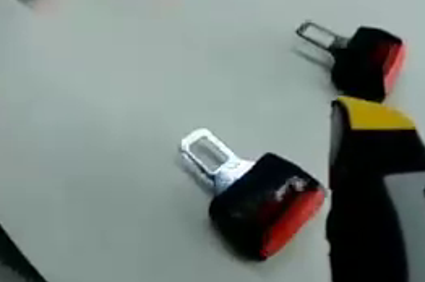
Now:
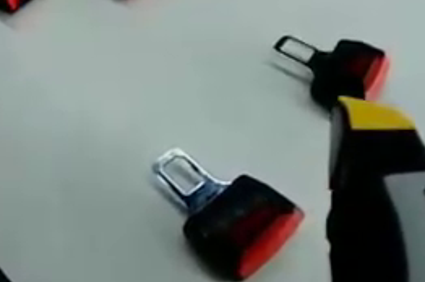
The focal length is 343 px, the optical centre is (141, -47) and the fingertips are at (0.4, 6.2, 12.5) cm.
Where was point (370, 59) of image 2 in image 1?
[388, 46]
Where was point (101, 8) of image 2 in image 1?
out of view
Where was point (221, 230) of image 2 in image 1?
[246, 209]
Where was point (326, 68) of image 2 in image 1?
[346, 55]
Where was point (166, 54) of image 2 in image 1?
[189, 38]
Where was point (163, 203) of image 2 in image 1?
[188, 182]
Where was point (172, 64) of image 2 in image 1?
[196, 48]
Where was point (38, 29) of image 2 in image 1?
[60, 12]
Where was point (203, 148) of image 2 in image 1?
[228, 127]
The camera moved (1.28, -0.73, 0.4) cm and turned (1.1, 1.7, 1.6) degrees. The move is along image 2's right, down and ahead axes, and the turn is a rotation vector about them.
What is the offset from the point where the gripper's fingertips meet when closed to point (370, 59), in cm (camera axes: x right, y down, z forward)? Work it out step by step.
In image 1: (388, 46)
Lens distortion: too large to triangulate
Estimated depth ≈ 17.9 cm
Right of the camera ≈ 14.9 cm
Down from the camera ≈ 6.9 cm
Offset = (right, down, depth) - fingertips = (14.9, 6.9, 17.9) - (0.4, 6.2, 12.5) = (14.5, 0.7, 5.4) cm
Between the fingers? no
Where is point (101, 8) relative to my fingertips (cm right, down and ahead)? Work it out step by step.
In image 1: out of view, so can't triangulate
Estimated depth ≈ 32.0 cm
Right of the camera ≈ -3.8 cm
Down from the camera ≈ 5.3 cm
Offset = (right, down, depth) - fingertips = (-3.8, 5.3, 32.0) - (0.4, 6.2, 12.5) = (-4.2, -0.9, 19.5) cm
Between the fingers? no
